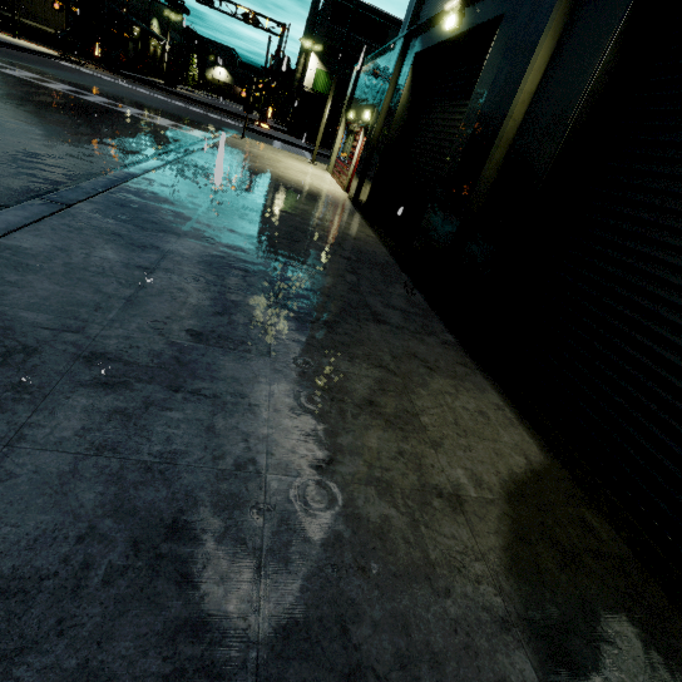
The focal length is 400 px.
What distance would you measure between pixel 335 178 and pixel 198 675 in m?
19.2

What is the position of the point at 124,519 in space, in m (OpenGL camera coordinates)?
(-0.97, -0.80, -1.89)

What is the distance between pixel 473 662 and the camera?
1.80m

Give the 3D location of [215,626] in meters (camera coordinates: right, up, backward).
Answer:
(-0.49, -1.11, -1.64)

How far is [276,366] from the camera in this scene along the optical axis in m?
3.33

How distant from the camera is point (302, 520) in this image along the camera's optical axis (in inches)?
84.8

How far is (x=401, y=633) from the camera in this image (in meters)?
1.82

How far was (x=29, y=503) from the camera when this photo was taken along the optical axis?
1.83 meters

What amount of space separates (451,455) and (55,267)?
3707 millimetres

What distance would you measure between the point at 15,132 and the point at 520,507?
11.0 m

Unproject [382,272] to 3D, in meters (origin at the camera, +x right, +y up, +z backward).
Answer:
(0.73, 1.19, -6.85)

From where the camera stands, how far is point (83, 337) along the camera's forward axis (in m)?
2.89

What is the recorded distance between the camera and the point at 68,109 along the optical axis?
1280 cm

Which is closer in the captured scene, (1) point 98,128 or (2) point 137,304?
(2) point 137,304

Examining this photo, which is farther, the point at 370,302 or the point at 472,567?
the point at 370,302

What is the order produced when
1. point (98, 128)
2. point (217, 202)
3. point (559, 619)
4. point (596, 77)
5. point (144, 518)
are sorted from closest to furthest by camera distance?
point (144, 518)
point (559, 619)
point (596, 77)
point (217, 202)
point (98, 128)

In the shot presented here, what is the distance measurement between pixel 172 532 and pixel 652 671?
8.04 ft

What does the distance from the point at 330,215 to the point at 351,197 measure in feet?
12.5

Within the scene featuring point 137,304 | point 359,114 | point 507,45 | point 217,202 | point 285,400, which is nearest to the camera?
point 285,400

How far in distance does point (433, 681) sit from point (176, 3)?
56538 millimetres

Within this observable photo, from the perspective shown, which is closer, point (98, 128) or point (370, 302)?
point (370, 302)

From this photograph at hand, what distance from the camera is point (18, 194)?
5.47m

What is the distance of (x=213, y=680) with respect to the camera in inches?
58.8
